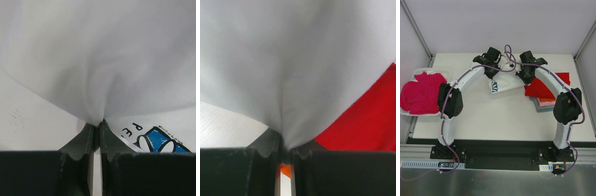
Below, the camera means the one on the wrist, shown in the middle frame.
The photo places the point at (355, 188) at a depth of 29 mm.
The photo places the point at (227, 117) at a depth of 263 mm.
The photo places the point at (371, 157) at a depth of 34 mm.
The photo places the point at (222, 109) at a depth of 254 mm.
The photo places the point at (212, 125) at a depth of 263 mm.
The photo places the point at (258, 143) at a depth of 83 mm.
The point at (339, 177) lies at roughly 30 mm from the camera.
